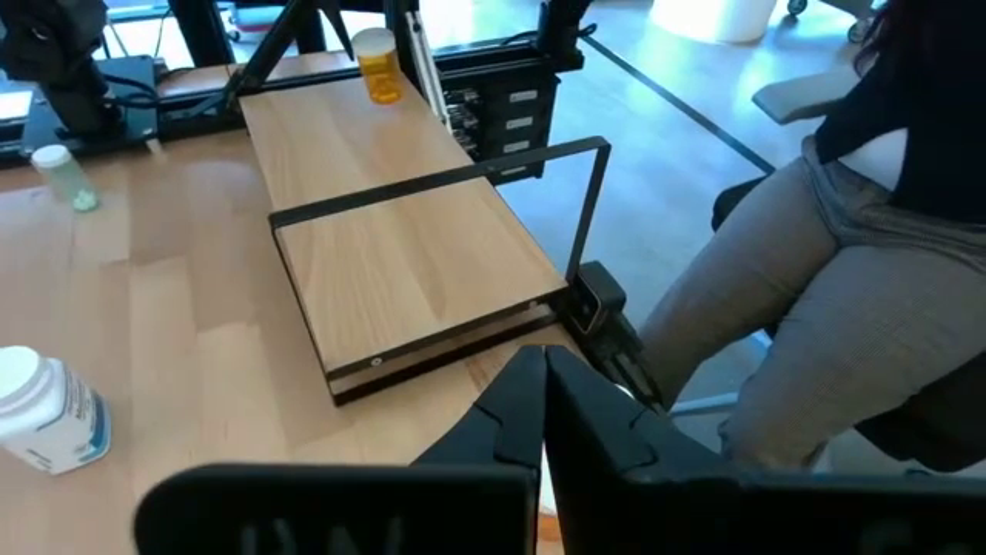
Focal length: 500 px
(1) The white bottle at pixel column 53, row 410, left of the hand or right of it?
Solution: left
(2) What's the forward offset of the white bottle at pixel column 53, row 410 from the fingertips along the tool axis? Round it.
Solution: approximately 6 inches
